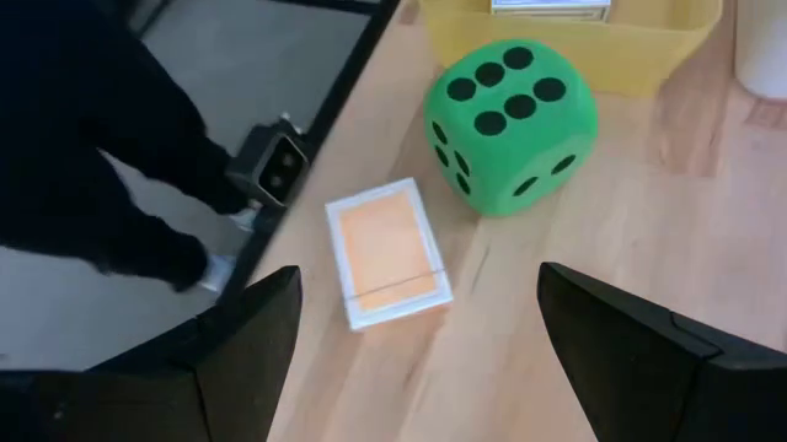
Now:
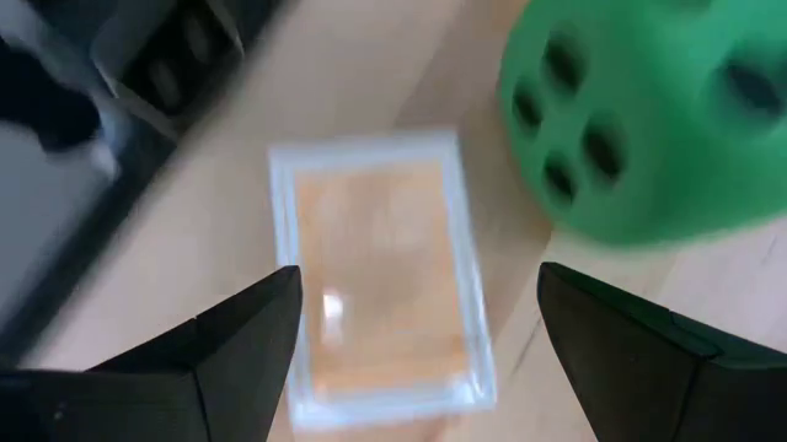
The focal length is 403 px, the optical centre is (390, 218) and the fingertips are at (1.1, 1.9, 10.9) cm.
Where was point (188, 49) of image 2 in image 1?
[284, 165]
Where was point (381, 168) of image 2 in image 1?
[379, 201]
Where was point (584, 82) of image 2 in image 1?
[447, 140]
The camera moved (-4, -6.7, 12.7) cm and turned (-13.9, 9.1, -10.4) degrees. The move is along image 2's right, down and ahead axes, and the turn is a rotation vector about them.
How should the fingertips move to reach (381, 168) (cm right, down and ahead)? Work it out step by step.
Same point in image 1: (379, 201)
Lens distortion: small
With the camera's turn undone = (379, 201) rotated by (13.9, -9.1, 10.4) degrees = (325, 91)
Parallax in y = 91 - 168 = -77 px
Pixels from centre = 91 - 218 = -127 px
Depth = (focal length * move down - pixels from centre * move ahead) / parallax = (403 * (-6.7) - (-127) * 12.7) / (-77) = (-2700.1 - (-1612.9)) / (-77) = -1087.2 / (-77) = 14.1 cm
Right of the camera = (x - centre x) * depth / focal length = (381 - 390) * 14.1 / 403 = -0.3 cm
Down from the camera = (y - centre y) * depth / focal length = (168 - 218) * 14.1 / 403 = -1.7 cm
Offset = (right, down, depth) - fingertips = (-0.3, -1.7, 14.1) - (1.1, 1.9, 10.9) = (-1.4, -3.6, 3.2) cm
Between the fingers? no
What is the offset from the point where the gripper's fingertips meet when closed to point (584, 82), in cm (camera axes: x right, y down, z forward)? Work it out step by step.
Same point in image 1: (447, 140)
Lens distortion: small
With the camera's turn undone = (447, 140) rotated by (13.9, -9.1, 10.4) degrees = (408, 40)
Parallax in x = 408 - 584 = -176 px
Pixels from centre = 408 - 390 = 18 px
Depth = (focal length * move right - pixels from centre * move ahead) / parallax = (403 * (-4) - 18 * 12.7) / (-176) = (-1612 - 228.6) / (-176) = -1840.6 / (-176) = 10.5 cm
Right of the camera = (x - centre x) * depth / focal length = (584 - 390) * 10.5 / 403 = 5.1 cm
Down from the camera = (y - centre y) * depth / focal length = (82 - 218) * 10.5 / 403 = -3.5 cm
Offset = (right, down, depth) - fingertips = (5.1, -3.5, 10.5) - (1.1, 1.9, 10.9) = (4.0, -5.4, -0.4) cm
Between the fingers? no
